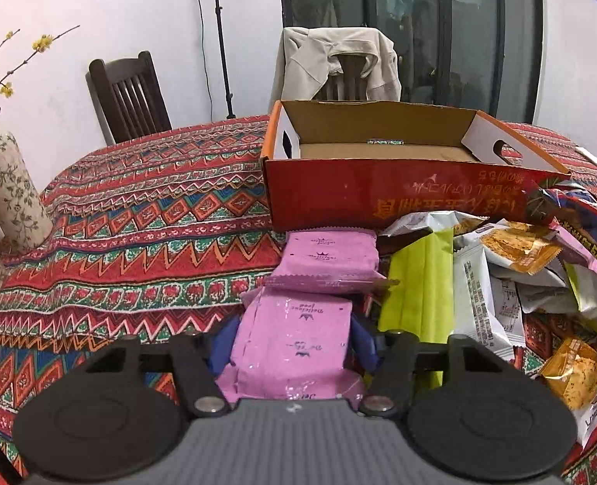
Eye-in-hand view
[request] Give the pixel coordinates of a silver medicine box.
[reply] This image doesn't seem to have a silver medicine box in it.
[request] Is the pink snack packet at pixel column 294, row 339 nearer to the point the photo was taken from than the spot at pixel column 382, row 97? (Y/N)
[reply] Y
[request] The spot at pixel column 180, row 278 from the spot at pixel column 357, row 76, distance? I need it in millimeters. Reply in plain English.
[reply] 1218 millimetres
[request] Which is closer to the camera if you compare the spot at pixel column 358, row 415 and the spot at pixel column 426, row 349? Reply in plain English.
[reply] The closer one is the spot at pixel column 358, row 415.
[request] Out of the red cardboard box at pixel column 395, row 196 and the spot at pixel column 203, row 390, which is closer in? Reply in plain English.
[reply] The spot at pixel column 203, row 390 is closer to the camera.
